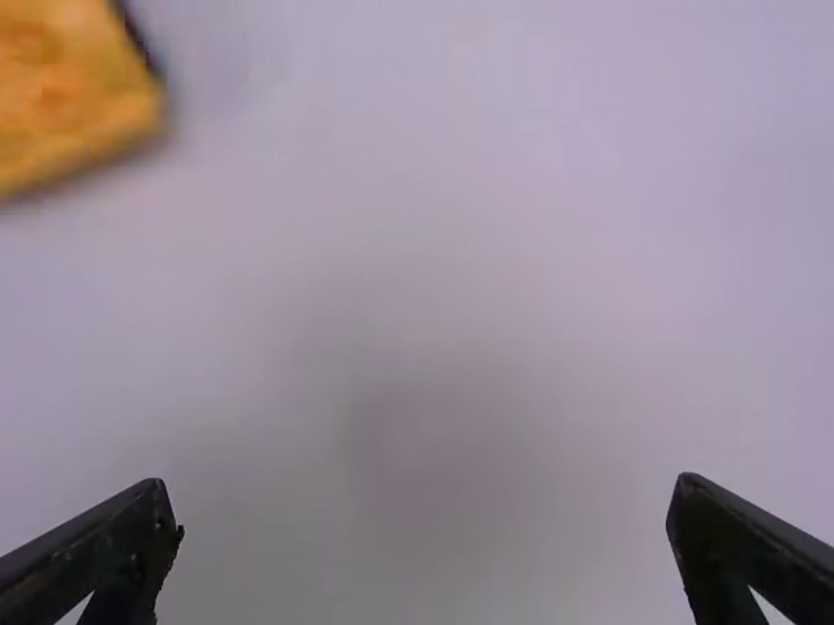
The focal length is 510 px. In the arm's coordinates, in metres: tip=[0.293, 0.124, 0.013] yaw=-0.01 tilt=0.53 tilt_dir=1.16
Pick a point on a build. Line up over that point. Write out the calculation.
Build: pixel (65, 98)
Where the gripper would land: (381, 445)
Offset right in the image ≈ -0.073 m
Offset up in the image ≈ 0.084 m
Image right, in the arm's axes = (cos(yaw), sin(yaw)) = (cos(-0.01), sin(-0.01)) = (1.000, -0.010)
Image up, in the arm's axes = (-sin(yaw), cos(yaw)) = (0.010, 1.000)
Move = offset right × image right + offset up × image up = -0.073 × (1.000, -0.010) + 0.084 × (0.010, 1.000) = (-0.072, 0.085) m
Target = tip + move = (0.293, 0.124) + (-0.072, 0.085) = (0.221, 0.209) m
Length of the move = √((-0.072)² + 0.085²) = 0.111 m
Lined up already (within 0.02 m)? 0.111 ≥ 0.02, so no
